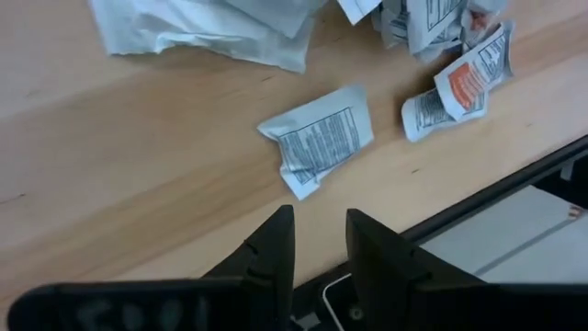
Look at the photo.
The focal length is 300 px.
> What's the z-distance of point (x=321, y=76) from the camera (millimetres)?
About 133 millimetres from the camera.
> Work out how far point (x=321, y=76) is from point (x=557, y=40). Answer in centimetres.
I'd say 15.7 centimetres.
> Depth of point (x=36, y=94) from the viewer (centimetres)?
Its depth is about 9.9 centimetres.
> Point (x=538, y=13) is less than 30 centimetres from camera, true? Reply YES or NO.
YES
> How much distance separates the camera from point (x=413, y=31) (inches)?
Roughly 4.1 inches from the viewpoint.
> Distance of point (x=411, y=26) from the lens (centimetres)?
It's roughly 10.1 centimetres from the lens.
